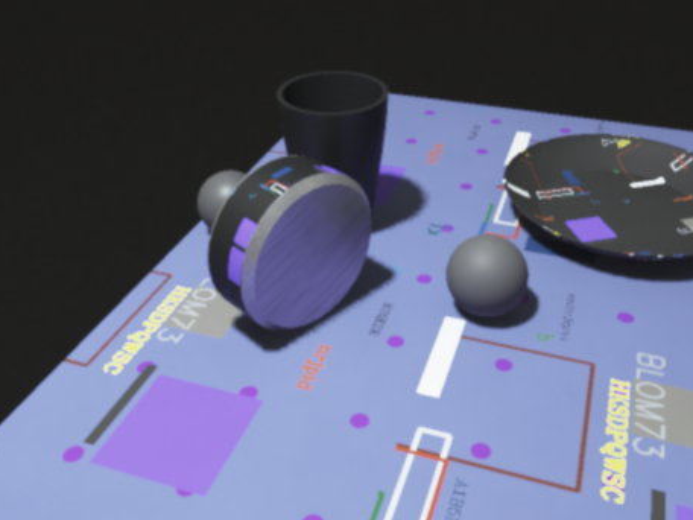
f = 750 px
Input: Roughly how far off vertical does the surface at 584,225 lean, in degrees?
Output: 90
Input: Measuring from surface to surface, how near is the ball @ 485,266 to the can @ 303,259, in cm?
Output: 4.2
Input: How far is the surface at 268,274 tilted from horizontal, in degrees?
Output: 90
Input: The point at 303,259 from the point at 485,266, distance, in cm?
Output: 9.0
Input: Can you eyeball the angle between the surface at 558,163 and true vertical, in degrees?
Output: 57
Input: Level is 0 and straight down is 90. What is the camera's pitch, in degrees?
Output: 36
